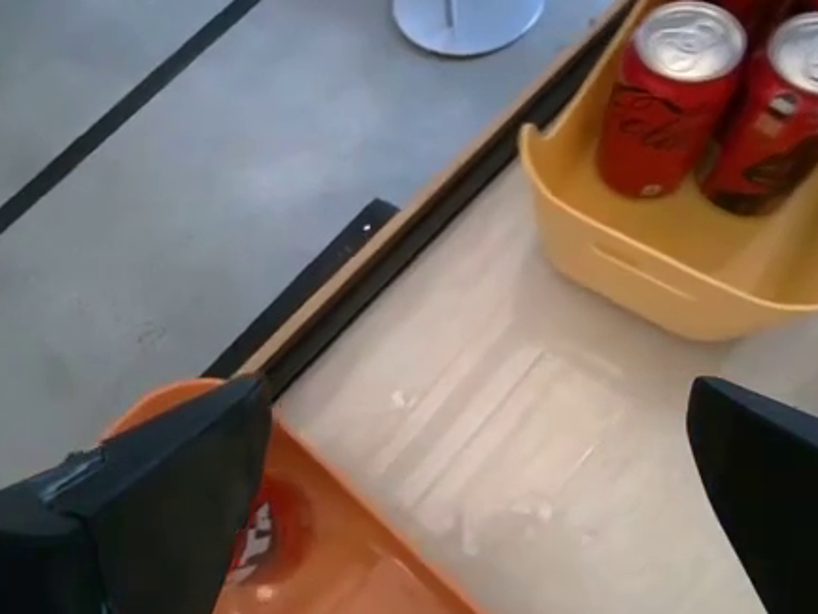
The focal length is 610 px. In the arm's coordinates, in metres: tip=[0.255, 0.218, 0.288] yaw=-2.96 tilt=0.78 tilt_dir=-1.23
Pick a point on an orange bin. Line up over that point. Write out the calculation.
Orange bin: pixel (671, 263)
Spot straight below the gripper: (498, 524)
Offset right in the image ≈ 0.092 m
Offset up in the image ≈ 0.108 m
Image right, in the arm's axes = (cos(yaw), sin(yaw)) = (cos(-2.96), sin(-2.96)) = (-0.984, -0.181)
Image up, in the arm's axes = (-sin(yaw), cos(yaw)) = (0.181, -0.984)
Move = offset right × image right + offset up × image up = 0.092 × (-0.984, -0.181) + 0.108 × (0.181, -0.984) = (-0.071, -0.123) m
New position = tip + move = (0.255, 0.218) + (-0.071, -0.123) = (0.184, 0.095) m
Length of the move = √((-0.071)² + (-0.123)²) = 0.142 m
Lined up already (within 0.02 m)? 0.142 ≥ 0.02, so no
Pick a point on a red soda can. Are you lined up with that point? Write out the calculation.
Red soda can: pixel (675, 85)
Spot straight below the gripper: (498, 524)
Offset right in the image ≈ 0.111 m
Offset up in the image ≈ 0.211 m
Image right, in the arm's axes = (cos(yaw), sin(yaw)) = (cos(-2.96), sin(-2.96)) = (-0.984, -0.181)
Image up, in the arm's axes = (-sin(yaw), cos(yaw)) = (0.181, -0.984)
Move = offset right × image right + offset up × image up = 0.111 × (-0.984, -0.181) + 0.211 × (0.181, -0.984) = (-0.071, -0.228) m
New position = tip + move = (0.255, 0.218) + (-0.071, -0.228) = (0.184, -0.010) m
Length of the move = √((-0.071)² + (-0.228)²) = 0.239 m
Lined up (within 0.02 m)? 0.239 ≥ 0.02, so no
